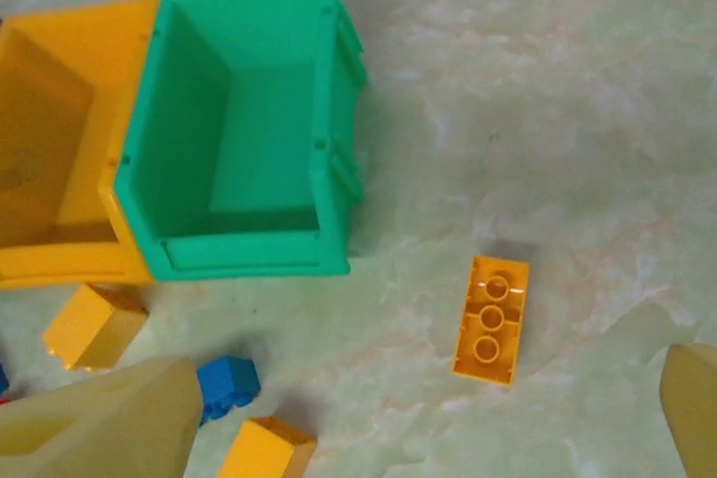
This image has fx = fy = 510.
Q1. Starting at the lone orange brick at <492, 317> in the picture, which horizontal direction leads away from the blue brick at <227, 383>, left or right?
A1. right

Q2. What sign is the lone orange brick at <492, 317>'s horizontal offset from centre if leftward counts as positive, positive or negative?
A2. negative

